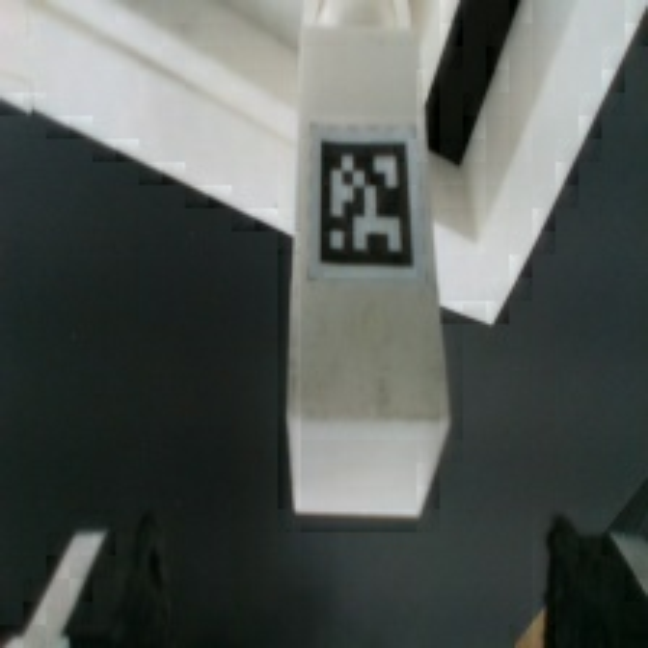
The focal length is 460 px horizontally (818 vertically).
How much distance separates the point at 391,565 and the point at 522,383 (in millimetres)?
116

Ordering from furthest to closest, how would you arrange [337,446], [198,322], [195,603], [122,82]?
1. [195,603]
2. [198,322]
3. [122,82]
4. [337,446]

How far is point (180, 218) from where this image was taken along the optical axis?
7.69 inches

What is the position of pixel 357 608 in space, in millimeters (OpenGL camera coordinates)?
(21, -117, -328)

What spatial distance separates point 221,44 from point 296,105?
2.6cm

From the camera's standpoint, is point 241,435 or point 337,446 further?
point 241,435

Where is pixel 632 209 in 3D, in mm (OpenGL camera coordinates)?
(130, 26, -196)

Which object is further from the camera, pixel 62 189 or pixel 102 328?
pixel 102 328

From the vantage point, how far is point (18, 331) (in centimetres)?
22.0

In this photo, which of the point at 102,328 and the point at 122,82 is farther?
the point at 102,328

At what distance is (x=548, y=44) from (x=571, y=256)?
0.265 ft

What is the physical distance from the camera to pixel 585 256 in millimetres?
205

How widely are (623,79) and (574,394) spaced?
4.00 inches

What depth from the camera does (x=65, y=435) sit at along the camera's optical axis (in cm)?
25.1

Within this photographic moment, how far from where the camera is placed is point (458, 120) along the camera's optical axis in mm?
179

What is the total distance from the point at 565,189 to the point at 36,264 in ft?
0.76

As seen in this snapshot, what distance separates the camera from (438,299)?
0.09 m

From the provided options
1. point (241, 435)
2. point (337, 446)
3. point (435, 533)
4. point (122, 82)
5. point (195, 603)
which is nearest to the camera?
point (337, 446)

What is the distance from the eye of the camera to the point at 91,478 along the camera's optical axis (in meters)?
0.27

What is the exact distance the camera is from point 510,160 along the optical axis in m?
0.15

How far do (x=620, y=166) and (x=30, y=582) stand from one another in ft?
1.22

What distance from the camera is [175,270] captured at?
20.7 centimetres

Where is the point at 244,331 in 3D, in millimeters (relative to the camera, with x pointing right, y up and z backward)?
(-41, -3, -221)
